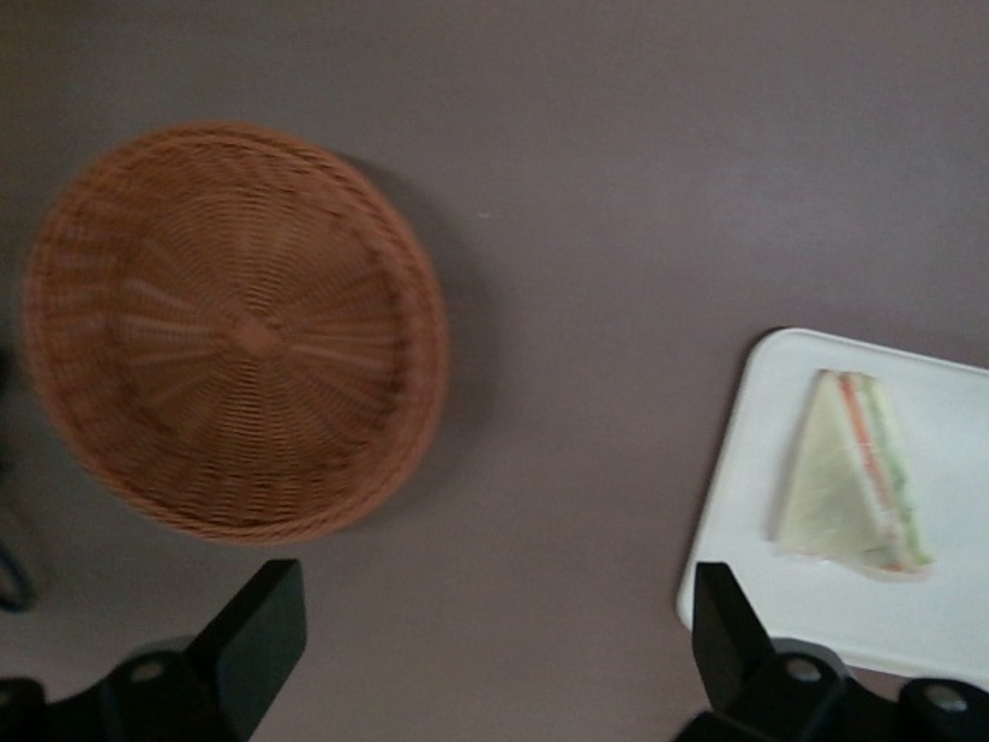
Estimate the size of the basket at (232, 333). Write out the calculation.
Actual size ≈ 29.0 cm
Edge pixels: (24, 333), (446, 333)
Size in the image = 446 − 24 = 422 px
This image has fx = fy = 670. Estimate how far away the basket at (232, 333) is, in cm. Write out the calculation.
Distance = focal length × actual size / size in the image = 670 × 29.0 / 422 = 46.0 cm
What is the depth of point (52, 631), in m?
0.55
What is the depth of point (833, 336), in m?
0.49
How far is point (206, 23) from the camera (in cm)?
45.3
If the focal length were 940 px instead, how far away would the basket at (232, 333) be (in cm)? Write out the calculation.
Distance = focal length × actual size / size in the image = 940 × 29.0 / 422 = 64.6 cm
